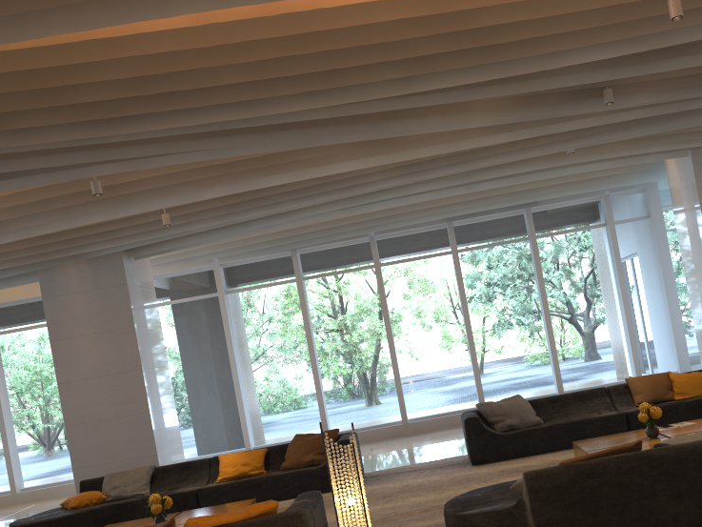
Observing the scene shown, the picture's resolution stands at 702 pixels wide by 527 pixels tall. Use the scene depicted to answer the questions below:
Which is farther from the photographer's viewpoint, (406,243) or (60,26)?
(406,243)

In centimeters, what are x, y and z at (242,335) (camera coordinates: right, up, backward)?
(-190, -128, -1502)

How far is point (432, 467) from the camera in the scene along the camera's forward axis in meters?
10.1

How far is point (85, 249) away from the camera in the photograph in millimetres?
11560

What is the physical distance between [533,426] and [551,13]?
5.34 m

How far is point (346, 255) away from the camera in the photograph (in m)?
15.0

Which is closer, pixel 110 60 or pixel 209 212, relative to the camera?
pixel 110 60

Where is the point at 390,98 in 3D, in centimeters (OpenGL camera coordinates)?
(33, 136, -712)

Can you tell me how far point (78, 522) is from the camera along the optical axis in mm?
9650

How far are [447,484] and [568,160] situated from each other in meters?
4.69

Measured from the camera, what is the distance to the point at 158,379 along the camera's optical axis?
13030 millimetres

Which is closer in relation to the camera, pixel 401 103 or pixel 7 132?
pixel 7 132

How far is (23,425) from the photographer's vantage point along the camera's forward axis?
1522cm

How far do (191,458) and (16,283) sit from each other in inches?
162

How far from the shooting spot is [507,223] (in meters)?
14.8

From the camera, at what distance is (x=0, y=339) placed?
15387mm

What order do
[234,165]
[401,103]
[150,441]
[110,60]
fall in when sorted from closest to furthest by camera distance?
[110,60] → [401,103] → [234,165] → [150,441]

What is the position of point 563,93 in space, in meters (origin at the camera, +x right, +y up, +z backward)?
(2.04, 1.63, -8.13)

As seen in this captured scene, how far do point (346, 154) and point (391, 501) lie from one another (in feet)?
12.0

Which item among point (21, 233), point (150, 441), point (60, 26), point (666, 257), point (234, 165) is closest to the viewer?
point (60, 26)

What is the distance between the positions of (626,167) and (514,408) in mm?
5392

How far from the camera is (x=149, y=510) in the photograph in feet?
26.3

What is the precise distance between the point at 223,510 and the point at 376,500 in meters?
1.56
